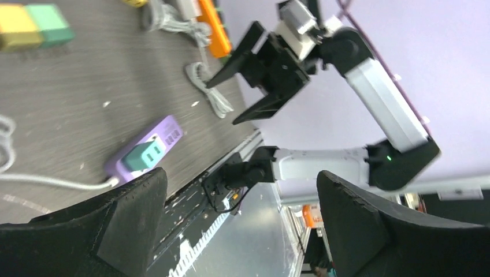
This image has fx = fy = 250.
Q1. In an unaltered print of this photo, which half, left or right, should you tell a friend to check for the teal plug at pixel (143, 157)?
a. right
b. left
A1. b

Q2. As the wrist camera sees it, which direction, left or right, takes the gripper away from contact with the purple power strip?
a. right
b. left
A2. a

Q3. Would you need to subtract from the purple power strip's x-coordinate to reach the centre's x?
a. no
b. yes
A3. a

